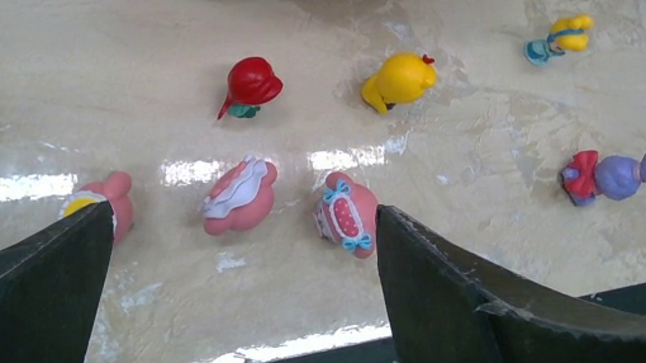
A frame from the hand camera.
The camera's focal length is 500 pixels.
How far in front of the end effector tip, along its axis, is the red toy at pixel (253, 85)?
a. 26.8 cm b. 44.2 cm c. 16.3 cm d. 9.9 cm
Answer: c.
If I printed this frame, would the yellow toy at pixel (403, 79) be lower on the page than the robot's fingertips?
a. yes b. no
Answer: b.
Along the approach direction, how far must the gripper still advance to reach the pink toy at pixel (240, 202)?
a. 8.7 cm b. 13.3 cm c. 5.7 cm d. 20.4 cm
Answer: a.
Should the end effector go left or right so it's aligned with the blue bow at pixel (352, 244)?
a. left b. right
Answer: b.
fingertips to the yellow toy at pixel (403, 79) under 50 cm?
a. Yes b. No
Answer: a.
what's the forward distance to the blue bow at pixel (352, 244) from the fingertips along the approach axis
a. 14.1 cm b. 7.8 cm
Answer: b.
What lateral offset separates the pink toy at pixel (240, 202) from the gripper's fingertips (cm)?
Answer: Left by 0.9 cm
